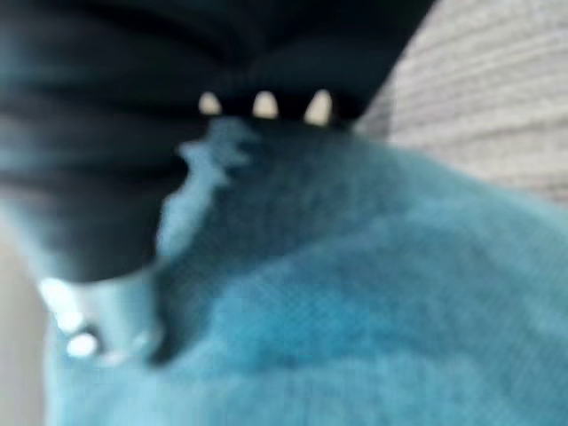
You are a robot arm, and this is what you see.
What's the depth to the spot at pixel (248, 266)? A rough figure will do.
about 97 millimeters
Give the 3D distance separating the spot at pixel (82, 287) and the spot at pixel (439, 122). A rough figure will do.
about 389 millimeters
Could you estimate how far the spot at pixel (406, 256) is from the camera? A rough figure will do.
about 94 millimeters
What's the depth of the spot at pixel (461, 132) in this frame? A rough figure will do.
about 317 millimeters
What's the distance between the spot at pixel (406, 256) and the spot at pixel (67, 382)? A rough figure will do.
about 122 millimeters
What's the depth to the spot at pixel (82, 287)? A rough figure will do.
about 70 millimeters
